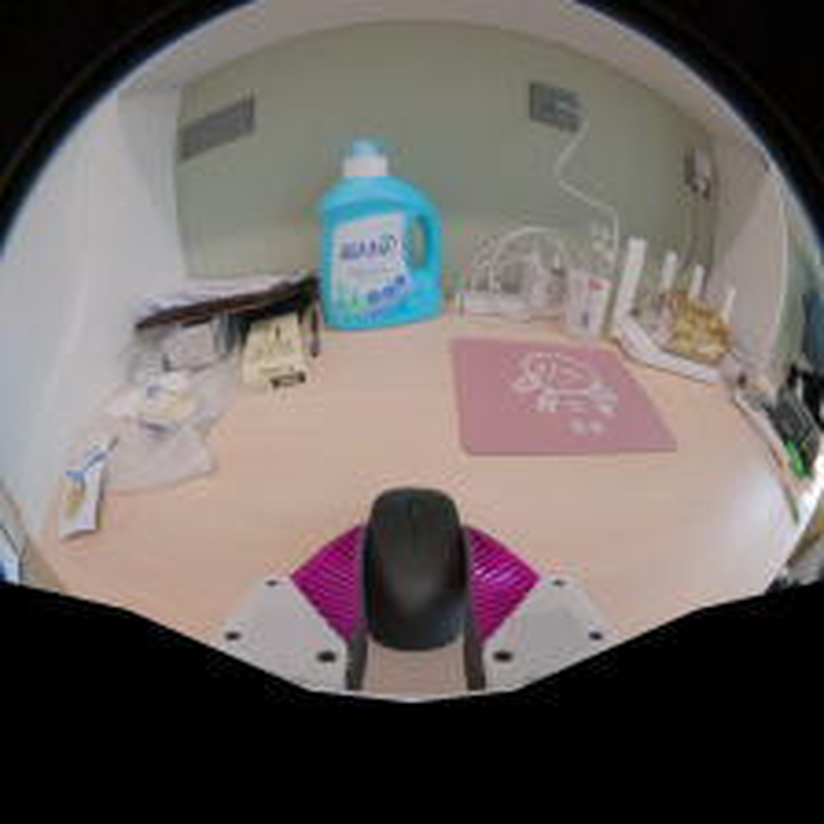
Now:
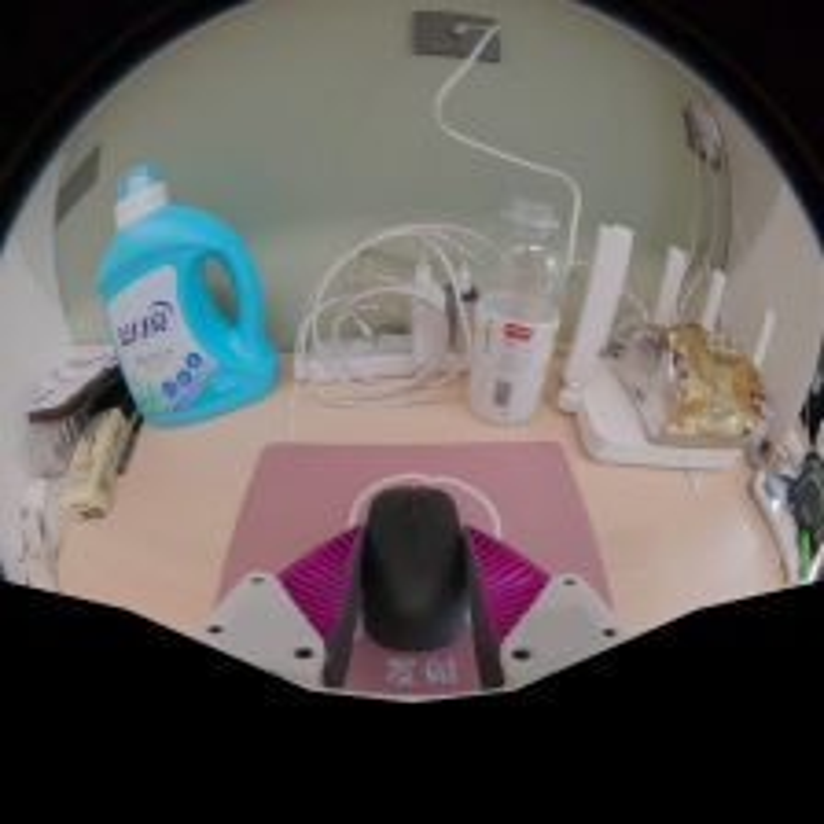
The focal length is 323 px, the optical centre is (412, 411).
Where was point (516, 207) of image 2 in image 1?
[592, 225]
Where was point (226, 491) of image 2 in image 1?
[436, 357]
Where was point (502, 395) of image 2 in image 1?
[585, 320]
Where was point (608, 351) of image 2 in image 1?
[633, 313]
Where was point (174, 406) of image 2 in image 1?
[371, 312]
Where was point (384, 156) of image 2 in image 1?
[513, 183]
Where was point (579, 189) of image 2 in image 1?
[618, 218]
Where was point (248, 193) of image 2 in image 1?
[423, 184]
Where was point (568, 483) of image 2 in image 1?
[622, 367]
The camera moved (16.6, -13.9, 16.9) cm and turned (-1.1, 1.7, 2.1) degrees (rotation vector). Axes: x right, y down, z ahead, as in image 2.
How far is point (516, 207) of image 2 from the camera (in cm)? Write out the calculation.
Same point in image 1: (592, 225)
Lens distortion: too large to triangulate
Depth by eye ~ 18.0 cm
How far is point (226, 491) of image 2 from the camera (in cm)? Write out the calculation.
Same point in image 1: (436, 357)
Lens distortion: too large to triangulate
Depth by eye ~ 22.3 cm
